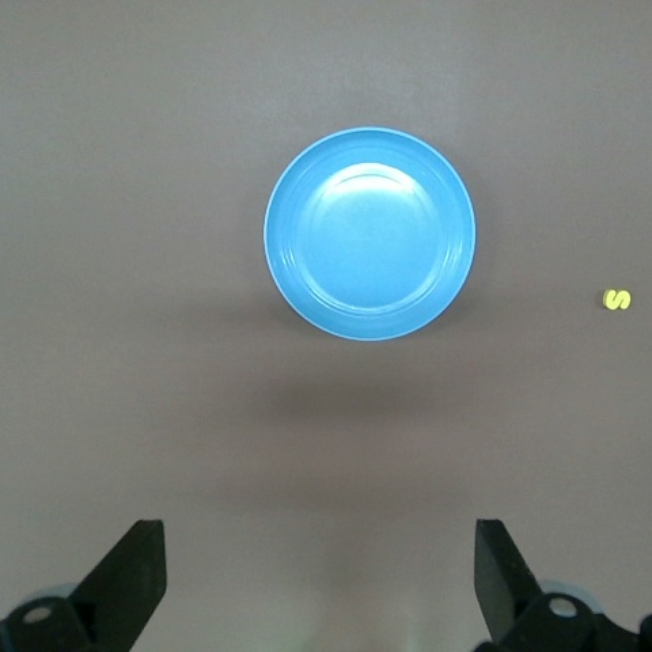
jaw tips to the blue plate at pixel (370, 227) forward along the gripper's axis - 0.357 metres
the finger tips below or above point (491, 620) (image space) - Above
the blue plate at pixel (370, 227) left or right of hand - Right
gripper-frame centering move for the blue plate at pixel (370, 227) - Right: 0.025 metres / up: 0.132 metres
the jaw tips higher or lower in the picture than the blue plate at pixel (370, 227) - Lower
